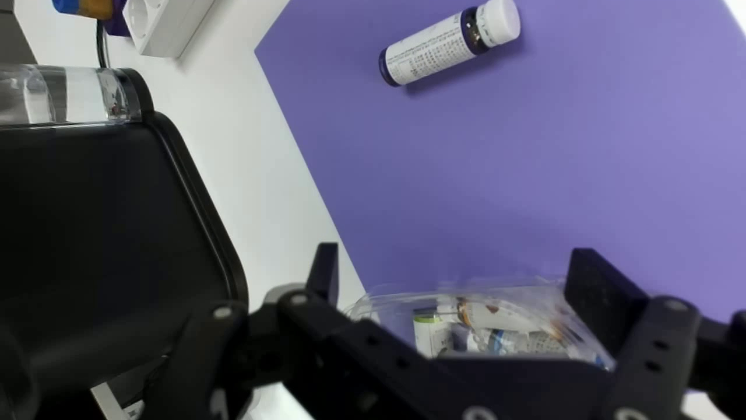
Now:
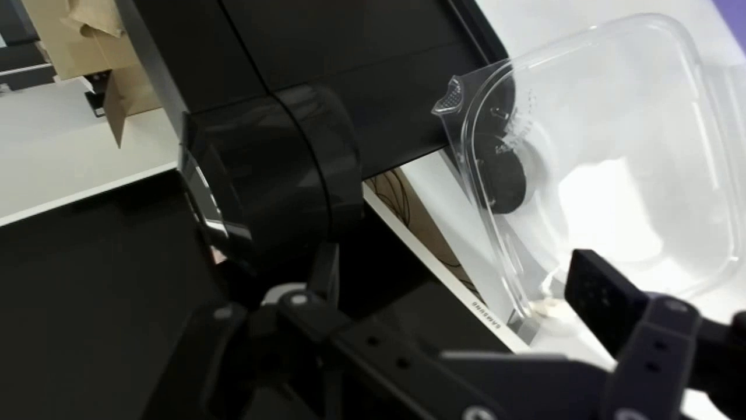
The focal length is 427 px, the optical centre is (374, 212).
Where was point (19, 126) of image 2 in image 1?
out of view
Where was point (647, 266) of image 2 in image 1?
out of view
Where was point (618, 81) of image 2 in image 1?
hidden
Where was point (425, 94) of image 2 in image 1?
[146, 306]
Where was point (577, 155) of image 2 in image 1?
hidden
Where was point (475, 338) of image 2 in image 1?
out of view
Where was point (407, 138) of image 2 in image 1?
[117, 355]
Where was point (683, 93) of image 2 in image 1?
hidden
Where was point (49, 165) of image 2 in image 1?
out of view
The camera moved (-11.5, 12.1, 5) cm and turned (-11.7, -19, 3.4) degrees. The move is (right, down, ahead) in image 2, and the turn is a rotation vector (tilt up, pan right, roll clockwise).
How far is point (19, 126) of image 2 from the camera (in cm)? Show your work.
Match in image 1: out of view, so can't triangulate
Estimated depth ≈ 180.3 cm
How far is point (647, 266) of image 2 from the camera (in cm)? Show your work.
Match in image 1: out of view, so can't triangulate
Estimated depth ≈ 39.9 cm
